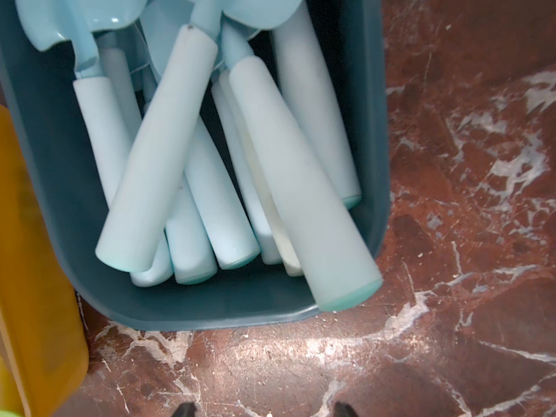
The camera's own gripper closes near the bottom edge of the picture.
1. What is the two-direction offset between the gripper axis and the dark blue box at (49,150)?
Left 11.6 centimetres, up 6.5 centimetres
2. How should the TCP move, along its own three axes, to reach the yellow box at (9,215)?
Left 16.3 centimetres, up 2.6 centimetres, forward 10.7 centimetres
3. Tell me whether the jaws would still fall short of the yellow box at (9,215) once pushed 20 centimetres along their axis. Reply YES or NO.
NO
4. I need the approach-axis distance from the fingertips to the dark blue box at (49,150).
Approximately 9.5 centimetres
